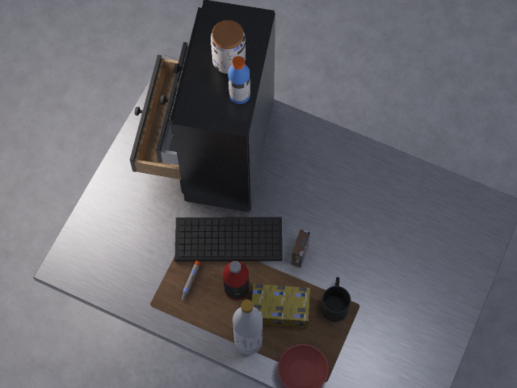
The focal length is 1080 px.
sensor-to-bottle @ x=247, y=328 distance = 8.9 ft
the bottle @ x=247, y=328 to the spot at x=9, y=222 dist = 4.7 ft
depth reading for the spot at x=281, y=324 = 9.6 ft
the marker @ x=191, y=279 distance to camera = 9.8 ft
the jar @ x=227, y=44 z-depth = 8.6 ft
the spot at x=9, y=222 camera range = 12.6 ft
the spot at x=190, y=22 to the mug @ x=335, y=302 depth separation = 4.0 ft
